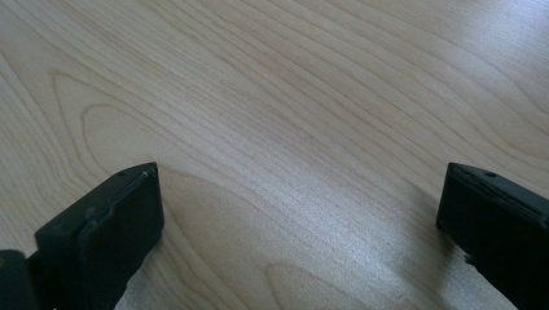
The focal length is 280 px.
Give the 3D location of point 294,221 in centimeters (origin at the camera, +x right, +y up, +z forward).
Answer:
(0.7, -2.3, 9.8)

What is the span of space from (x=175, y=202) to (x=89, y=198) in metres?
0.04

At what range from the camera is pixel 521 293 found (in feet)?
0.20

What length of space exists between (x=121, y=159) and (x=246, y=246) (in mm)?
60

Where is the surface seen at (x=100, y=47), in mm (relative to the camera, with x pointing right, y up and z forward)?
(-84, 52, 135)

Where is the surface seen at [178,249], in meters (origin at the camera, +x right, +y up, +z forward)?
(-0.032, -0.032, 0.094)

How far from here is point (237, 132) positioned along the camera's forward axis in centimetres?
11.3

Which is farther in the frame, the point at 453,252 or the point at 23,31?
the point at 23,31

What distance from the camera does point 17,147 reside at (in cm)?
11.1

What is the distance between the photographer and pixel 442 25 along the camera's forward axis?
140 mm

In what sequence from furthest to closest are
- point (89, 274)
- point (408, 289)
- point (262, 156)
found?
1. point (262, 156)
2. point (408, 289)
3. point (89, 274)

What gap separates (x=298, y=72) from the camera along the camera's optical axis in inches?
4.99

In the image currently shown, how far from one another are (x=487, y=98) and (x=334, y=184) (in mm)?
79

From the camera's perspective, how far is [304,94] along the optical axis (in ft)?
0.40

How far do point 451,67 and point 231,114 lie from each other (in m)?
0.10

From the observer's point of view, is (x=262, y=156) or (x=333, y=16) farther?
(x=333, y=16)

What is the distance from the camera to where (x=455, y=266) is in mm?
91

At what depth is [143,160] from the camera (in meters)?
0.11

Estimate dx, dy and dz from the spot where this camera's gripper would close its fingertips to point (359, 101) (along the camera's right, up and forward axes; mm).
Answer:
(27, 29, 7)

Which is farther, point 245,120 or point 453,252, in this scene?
point 245,120

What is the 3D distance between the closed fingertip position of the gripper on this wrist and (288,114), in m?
0.02

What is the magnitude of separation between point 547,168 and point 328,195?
0.275 feet

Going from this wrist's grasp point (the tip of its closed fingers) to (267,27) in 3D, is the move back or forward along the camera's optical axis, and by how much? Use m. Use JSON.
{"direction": "forward", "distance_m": 0.028}

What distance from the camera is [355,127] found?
0.374 ft

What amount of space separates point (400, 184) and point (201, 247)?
0.07 meters

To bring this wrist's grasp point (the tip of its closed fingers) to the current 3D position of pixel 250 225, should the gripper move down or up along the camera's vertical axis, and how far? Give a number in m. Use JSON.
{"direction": "down", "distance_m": 0.018}

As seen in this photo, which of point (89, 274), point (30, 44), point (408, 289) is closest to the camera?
point (89, 274)
